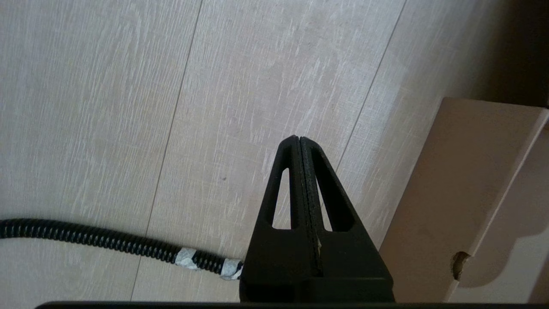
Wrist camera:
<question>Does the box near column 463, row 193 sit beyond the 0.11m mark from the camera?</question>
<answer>Yes.</answer>
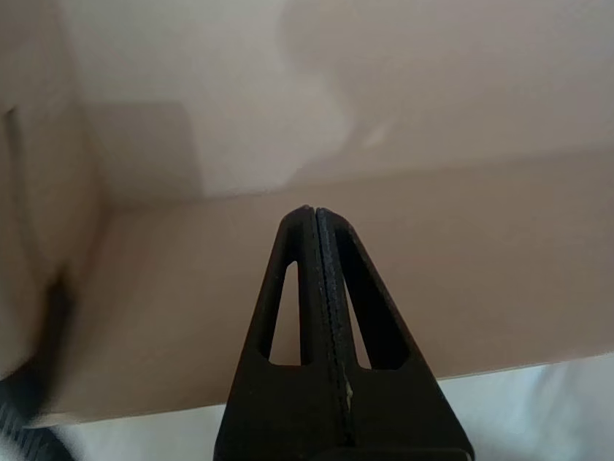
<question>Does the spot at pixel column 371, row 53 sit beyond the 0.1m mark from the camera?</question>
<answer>Yes.</answer>
